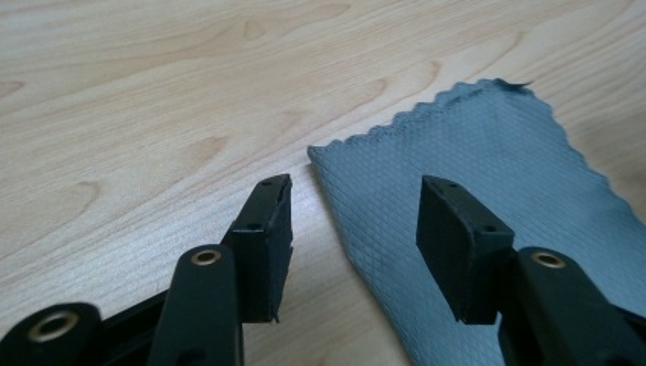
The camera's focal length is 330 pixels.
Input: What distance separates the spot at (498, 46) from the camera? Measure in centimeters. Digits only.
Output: 18.4
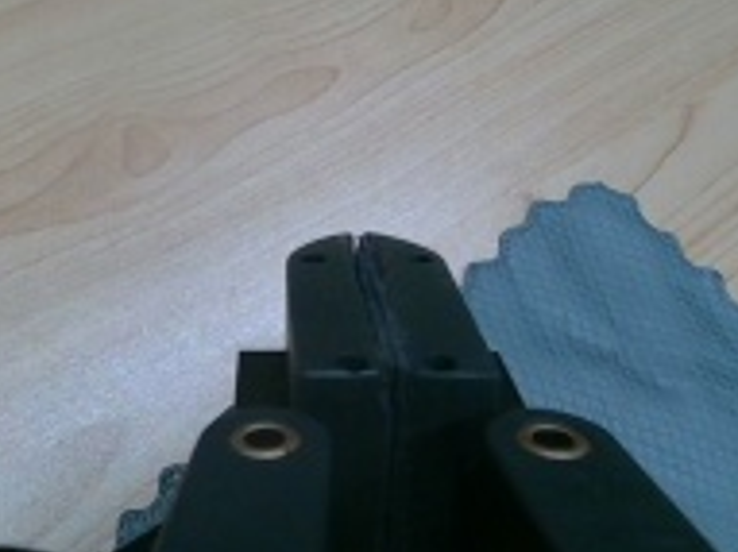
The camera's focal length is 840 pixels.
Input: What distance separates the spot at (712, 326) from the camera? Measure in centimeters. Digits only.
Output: 21.1
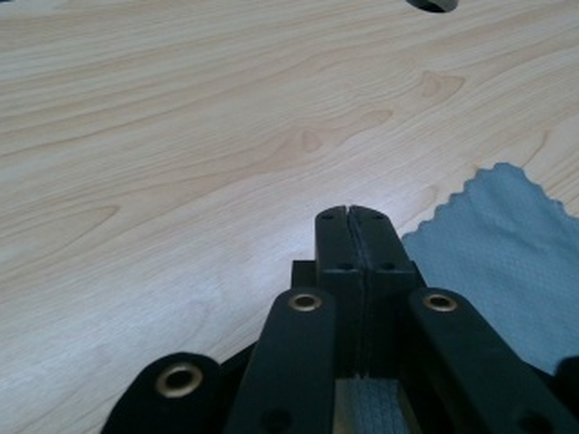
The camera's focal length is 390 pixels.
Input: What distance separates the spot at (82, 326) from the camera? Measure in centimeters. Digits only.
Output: 16.0
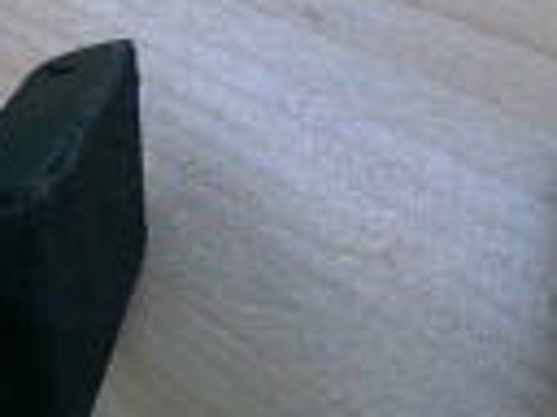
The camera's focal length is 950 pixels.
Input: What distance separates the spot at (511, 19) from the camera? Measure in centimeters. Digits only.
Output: 11.8
